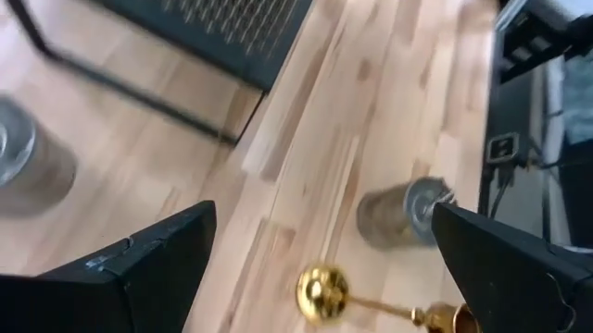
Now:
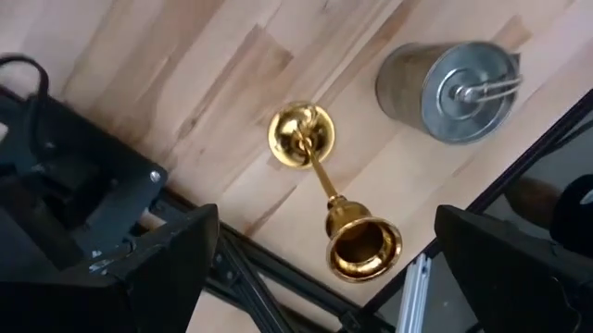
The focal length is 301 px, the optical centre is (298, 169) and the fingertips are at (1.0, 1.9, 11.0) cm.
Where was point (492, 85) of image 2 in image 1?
[439, 200]
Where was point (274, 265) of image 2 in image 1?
out of view
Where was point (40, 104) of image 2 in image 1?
out of view
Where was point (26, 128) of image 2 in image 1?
out of view
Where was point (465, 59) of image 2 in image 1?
[418, 190]
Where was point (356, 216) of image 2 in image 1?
[451, 312]
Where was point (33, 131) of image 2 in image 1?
out of view
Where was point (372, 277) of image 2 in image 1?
out of view
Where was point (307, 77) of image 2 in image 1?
[310, 242]
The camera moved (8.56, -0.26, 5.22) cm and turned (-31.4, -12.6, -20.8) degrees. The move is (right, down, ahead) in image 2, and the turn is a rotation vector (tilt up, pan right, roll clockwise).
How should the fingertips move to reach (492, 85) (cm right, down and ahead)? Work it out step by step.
Match in image 1: (439, 200)
Lens distortion: small
With the camera's turn undone = (439, 200) rotated by (31.4, 12.6, 20.8) degrees = (549, 97)
Parallax in x = 549 − 492 = 57 px
Pixels from centre = 549 − 298 = 251 px
Depth = (focal length × move right − pixels from centre × move ahead) / parallax = (301 × 8.56 − 251 × 5.22) / 57 = (2576.56 − 1310.22) / 57 = 1266.34 / 57 = 22.2 cm
Right of the camera = (x − centre x) × depth / focal length = (492 − 298) × 22.2 / 301 = 14.3 cm
Down from the camera = (y − centre y) × depth / focal length = (85 − 169) × 22.2 / 301 = -6.2 cm
From the fingertips = (right, down, depth) − fingertips = (14.3, -6.2, 22.2) − (1.0, 1.9, 11.0) = (13.3, -8.1, 11.2) cm
Between the fingers? no
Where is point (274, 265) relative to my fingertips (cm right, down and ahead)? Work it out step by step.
Match in image 1: out of view, so can't triangulate
Estimated depth ≈ 33.9 cm
Right of the camera = (x − centre x) × depth / focal length = (274 − 298) × 33.9 / 301 = -2.7 cm
Down from the camera = (y − centre y) × depth / focal length = (265 − 169) × 33.9 / 301 = 10.8 cm
From the fingertips = (right, down, depth) − fingertips = (-2.7, 10.8, 33.9) − (1.0, 1.9, 11.0) = (-3.7, 8.9, 22.9) cm
Between the fingers? no
